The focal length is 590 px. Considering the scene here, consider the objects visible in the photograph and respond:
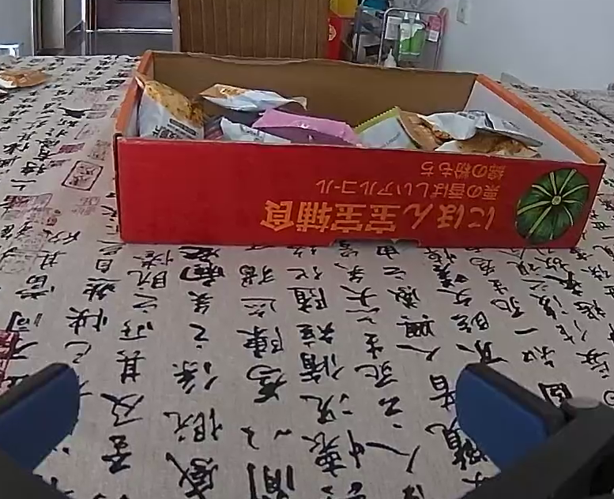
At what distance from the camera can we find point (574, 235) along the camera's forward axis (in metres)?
0.405

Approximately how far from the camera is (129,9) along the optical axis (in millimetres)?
4428

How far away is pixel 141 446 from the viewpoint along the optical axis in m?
0.222

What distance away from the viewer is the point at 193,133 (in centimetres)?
39.8

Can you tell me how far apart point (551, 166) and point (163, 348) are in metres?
0.268

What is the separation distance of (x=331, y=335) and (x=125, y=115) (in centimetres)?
18.3

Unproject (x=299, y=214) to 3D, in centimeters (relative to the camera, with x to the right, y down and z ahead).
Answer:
(-0.4, -2.1, 35.7)

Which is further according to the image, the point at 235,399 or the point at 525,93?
the point at 525,93

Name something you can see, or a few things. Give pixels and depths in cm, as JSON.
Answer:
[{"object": "tabletop", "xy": [274, 314], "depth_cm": 31.0}]

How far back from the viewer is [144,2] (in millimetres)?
4443

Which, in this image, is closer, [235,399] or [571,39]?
[235,399]

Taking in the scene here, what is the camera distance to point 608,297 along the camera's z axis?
14.15 inches

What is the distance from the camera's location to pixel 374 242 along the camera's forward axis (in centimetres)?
38.9

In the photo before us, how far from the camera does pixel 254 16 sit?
1.273 m

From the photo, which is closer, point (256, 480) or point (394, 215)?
point (256, 480)

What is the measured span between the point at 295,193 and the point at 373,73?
251 mm

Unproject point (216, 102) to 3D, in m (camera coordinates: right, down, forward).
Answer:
(-0.064, -0.106, 0.412)

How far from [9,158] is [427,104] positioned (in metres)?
0.395
